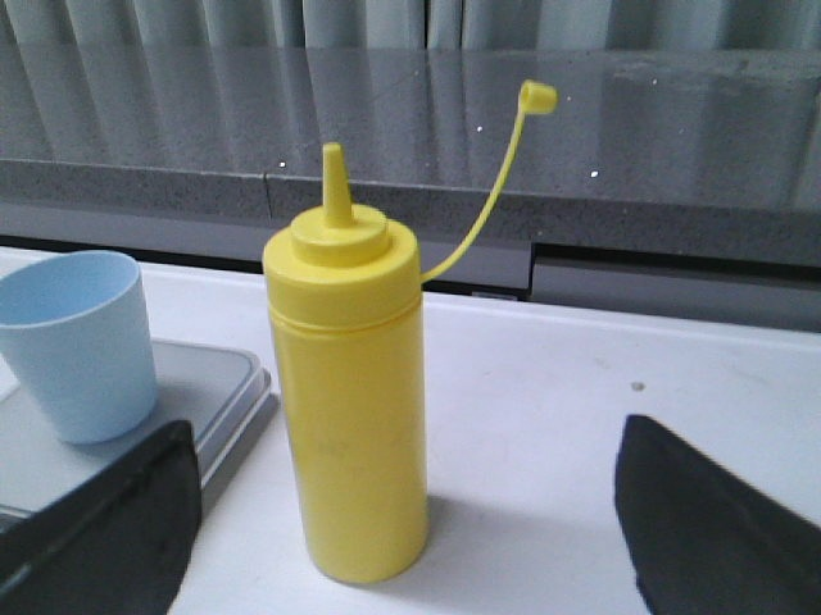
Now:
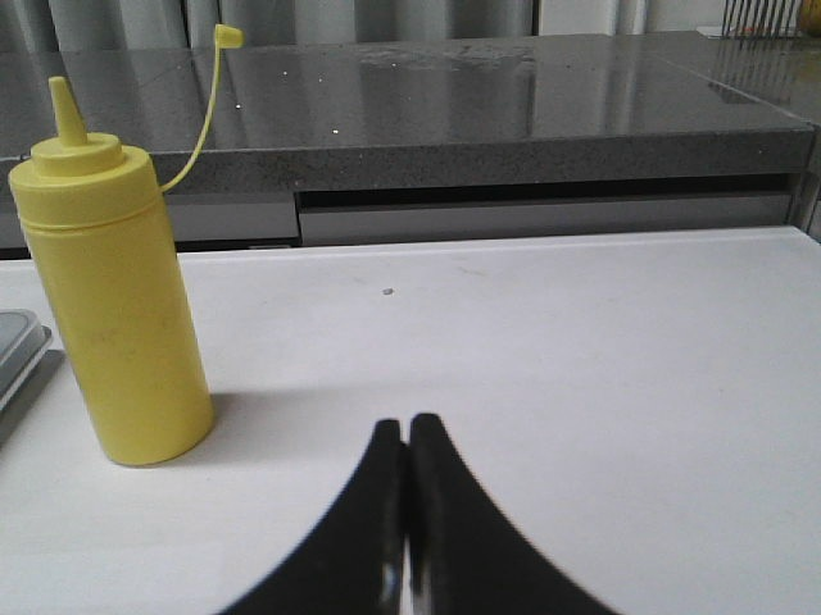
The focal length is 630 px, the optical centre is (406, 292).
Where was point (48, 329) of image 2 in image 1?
[269, 376]
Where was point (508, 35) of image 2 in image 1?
[797, 47]
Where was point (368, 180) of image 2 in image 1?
[629, 240]
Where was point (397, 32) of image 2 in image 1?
[653, 37]
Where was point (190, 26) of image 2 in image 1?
[430, 22]
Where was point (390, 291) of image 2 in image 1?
[641, 386]
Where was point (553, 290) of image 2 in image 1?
out of view
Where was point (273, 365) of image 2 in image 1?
[497, 467]
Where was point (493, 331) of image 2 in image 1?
[789, 479]
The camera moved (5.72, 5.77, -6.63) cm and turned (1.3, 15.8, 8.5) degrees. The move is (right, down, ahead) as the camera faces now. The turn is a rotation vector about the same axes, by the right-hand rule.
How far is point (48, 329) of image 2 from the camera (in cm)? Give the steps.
Same point in image 1: (269, 376)
Lens distortion: small
Corrected for the turn = (269, 376) rotated by (-1.3, -15.8, -8.5) degrees = (87, 435)
Disparity in y = 435 - 329 = 106 px
Pixels from centre = 435 - 292 = 143 px
Depth = (focal length · move down - pixels from centre · move ahead) / disparity = (630 · 5.77 - 143 · (-6.63)) / 106 = (3635.1 - (-948.09)) / 106 = 4583.19 / 106 = 43.2 cm
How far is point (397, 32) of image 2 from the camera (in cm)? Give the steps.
Same point in image 1: (653, 37)
Lens distortion: small
Corrected for the turn = (653, 37) rotated by (-1.3, -15.8, -8.5) degrees = (431, 48)
Disparity in x = 431 - 397 = 34 px
Pixels from centre = 431 - 406 = 25 px
Depth = (focal length · move right - pixels from centre · move ahead) / disparity = (630 · 5.72 - 25 · (-6.63)) / 34 = (3603.6 - (-165.75)) / 34 = 3769.35 / 34 = 110.9 cm
